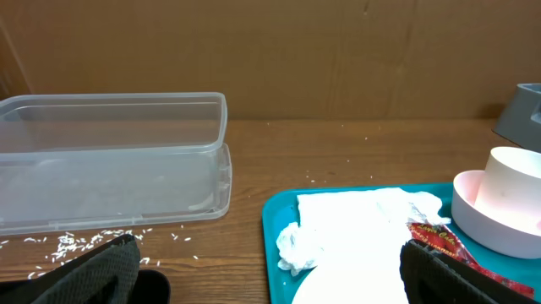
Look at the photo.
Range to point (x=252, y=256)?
roughly 29.7 centimeters
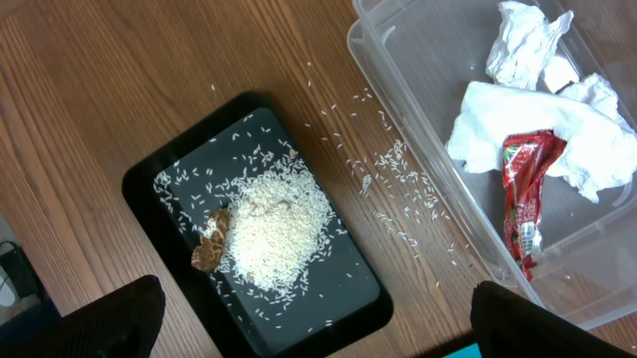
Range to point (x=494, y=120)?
roughly 29.9 centimeters
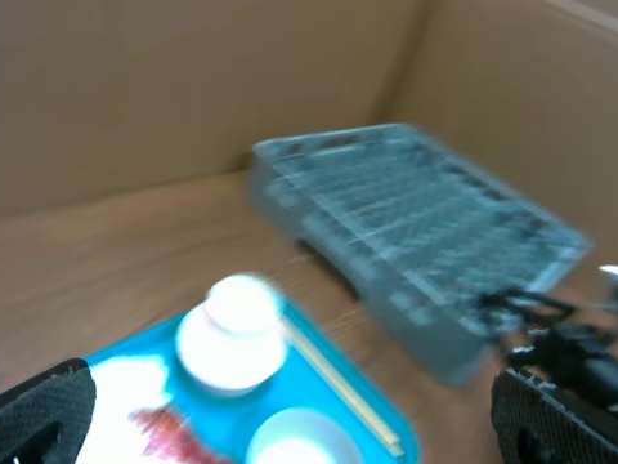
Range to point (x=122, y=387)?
roughly 40.2 centimeters
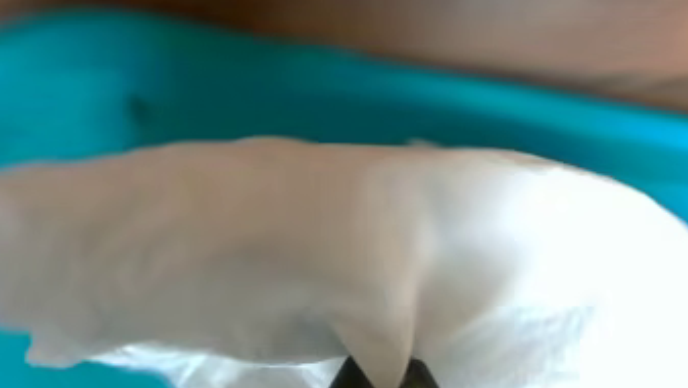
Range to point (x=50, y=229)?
roughly 12.3 centimeters
